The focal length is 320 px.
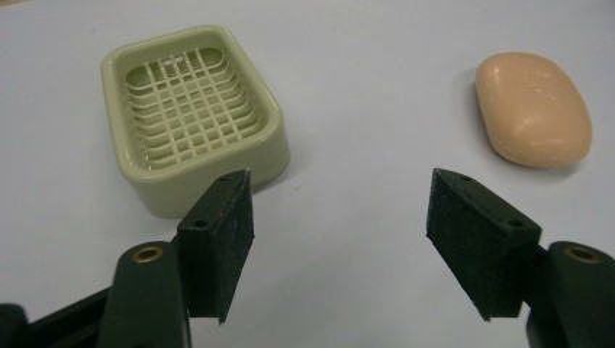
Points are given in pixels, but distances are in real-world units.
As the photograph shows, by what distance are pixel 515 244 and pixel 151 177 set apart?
0.463 ft

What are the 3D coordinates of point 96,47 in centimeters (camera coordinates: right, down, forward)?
(-17.8, -10.7, 26.4)

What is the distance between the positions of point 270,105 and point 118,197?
0.329ft

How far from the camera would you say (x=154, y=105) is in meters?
0.20

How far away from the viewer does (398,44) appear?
25.5cm

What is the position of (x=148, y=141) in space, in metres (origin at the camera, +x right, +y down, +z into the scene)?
(-0.089, -0.018, 0.176)

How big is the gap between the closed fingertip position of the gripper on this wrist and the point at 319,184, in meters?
0.06

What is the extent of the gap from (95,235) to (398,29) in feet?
0.87

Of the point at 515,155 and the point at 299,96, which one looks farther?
the point at 299,96

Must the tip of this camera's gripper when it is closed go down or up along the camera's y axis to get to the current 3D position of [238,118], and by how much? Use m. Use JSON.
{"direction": "up", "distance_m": 0.042}

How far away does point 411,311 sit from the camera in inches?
5.42

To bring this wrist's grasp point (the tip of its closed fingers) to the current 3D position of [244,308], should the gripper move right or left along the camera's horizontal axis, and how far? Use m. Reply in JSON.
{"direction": "left", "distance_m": 0.038}

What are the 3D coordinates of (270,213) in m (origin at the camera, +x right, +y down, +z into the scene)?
(-0.020, 0.021, 0.168)

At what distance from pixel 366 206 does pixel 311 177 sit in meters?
0.04

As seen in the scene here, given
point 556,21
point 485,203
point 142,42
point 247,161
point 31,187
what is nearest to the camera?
point 485,203

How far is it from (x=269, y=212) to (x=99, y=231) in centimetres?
8.9

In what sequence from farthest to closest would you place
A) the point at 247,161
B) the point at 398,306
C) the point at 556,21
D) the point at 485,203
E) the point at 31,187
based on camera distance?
the point at 556,21
the point at 31,187
the point at 247,161
the point at 398,306
the point at 485,203

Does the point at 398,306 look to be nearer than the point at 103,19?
Yes

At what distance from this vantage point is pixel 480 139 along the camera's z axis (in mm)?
195

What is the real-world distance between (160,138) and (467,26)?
0.26 metres

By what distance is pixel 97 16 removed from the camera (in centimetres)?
29.3

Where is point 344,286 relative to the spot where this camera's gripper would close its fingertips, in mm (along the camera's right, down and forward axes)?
(7, 44, 31)

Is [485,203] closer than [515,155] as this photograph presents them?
Yes

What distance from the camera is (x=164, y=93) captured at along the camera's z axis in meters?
0.20

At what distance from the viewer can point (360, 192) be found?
0.17 metres

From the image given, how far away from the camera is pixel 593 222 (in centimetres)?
16.1

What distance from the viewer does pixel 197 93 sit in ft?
0.67
